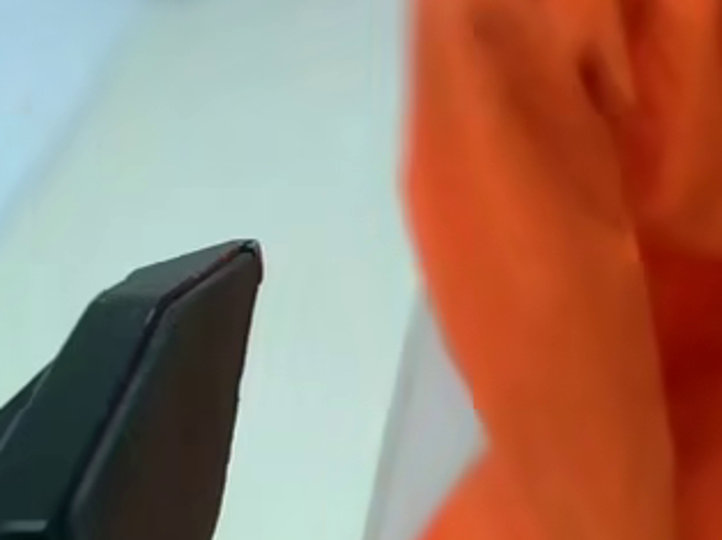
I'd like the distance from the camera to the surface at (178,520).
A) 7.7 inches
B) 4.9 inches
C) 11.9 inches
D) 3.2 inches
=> D
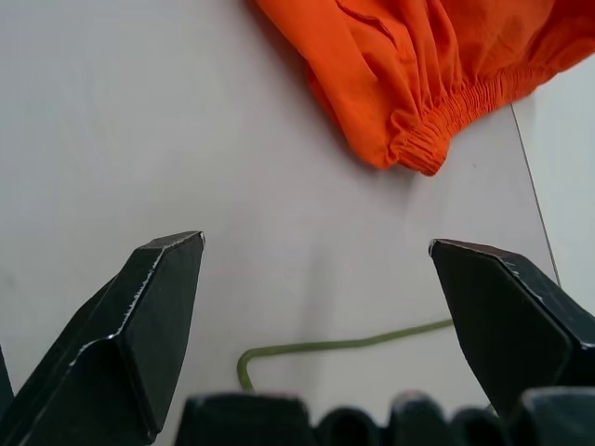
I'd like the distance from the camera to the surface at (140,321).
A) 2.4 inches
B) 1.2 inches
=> A
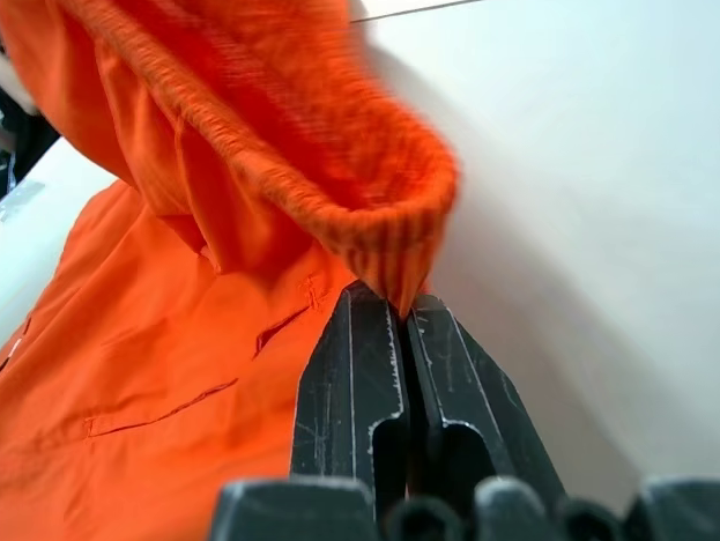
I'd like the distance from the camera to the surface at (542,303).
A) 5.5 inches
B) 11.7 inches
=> A
